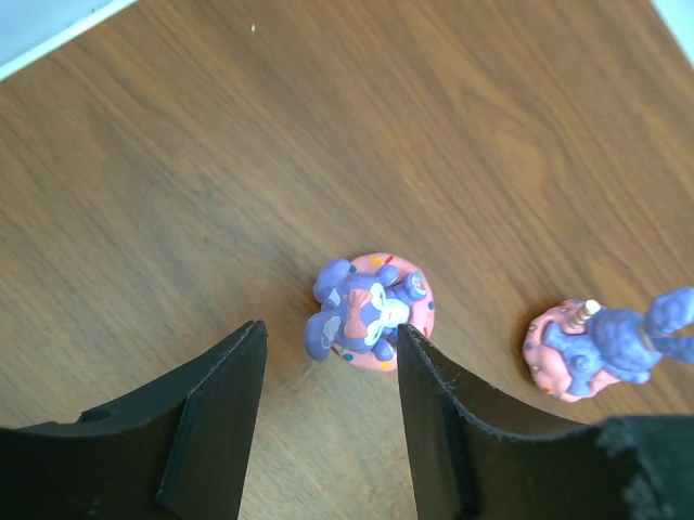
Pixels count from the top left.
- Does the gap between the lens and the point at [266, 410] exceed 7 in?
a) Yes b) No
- a
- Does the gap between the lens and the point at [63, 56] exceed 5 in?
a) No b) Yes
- b
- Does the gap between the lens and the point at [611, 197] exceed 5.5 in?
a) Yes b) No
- a
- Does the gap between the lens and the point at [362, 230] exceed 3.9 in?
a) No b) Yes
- b
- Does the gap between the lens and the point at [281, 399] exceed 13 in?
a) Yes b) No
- b
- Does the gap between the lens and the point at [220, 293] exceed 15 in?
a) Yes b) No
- b
